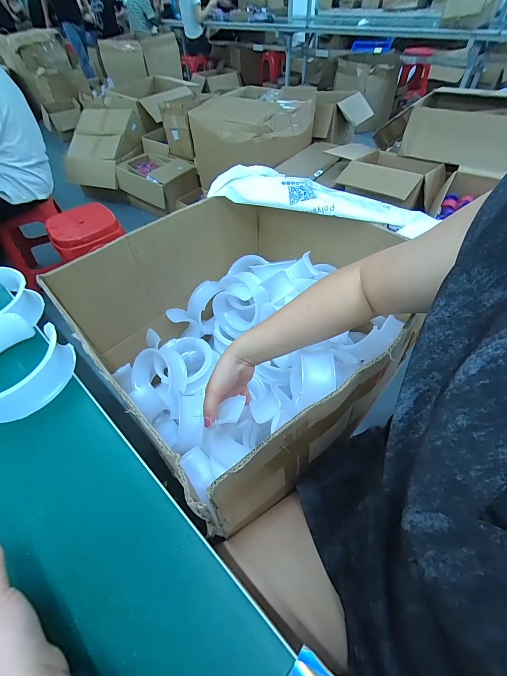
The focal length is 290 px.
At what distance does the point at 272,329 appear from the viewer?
0.43m

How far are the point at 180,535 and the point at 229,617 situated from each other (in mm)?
80

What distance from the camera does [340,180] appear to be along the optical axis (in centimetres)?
115.2

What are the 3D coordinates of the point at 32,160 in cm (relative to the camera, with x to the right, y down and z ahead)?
(-96.6, -77.6, 125.8)

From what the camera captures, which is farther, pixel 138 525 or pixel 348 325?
pixel 348 325

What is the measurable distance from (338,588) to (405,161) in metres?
1.47

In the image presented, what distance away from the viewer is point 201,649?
237 mm

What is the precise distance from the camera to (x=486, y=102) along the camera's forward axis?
1.14m

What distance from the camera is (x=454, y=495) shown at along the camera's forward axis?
0.20 m

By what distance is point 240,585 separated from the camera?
25.9cm

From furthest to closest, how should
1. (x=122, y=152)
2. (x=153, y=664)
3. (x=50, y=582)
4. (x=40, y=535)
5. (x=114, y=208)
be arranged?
(x=114, y=208), (x=122, y=152), (x=40, y=535), (x=50, y=582), (x=153, y=664)

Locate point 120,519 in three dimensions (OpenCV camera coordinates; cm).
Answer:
(-14.0, 19.2, 30.4)

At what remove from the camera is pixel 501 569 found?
6.43 inches

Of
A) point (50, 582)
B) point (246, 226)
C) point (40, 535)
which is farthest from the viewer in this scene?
point (246, 226)

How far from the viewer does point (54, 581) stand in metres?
0.26

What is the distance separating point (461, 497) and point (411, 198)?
1114 millimetres

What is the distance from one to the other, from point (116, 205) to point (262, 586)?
8.935 ft

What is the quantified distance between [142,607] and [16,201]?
1.61 metres

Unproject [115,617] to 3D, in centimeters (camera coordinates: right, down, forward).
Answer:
(-11.8, 23.9, 24.6)

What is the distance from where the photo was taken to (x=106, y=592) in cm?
25.8

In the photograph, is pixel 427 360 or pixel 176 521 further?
pixel 176 521

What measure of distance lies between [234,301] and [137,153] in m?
2.03

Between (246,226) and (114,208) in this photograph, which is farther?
(114,208)
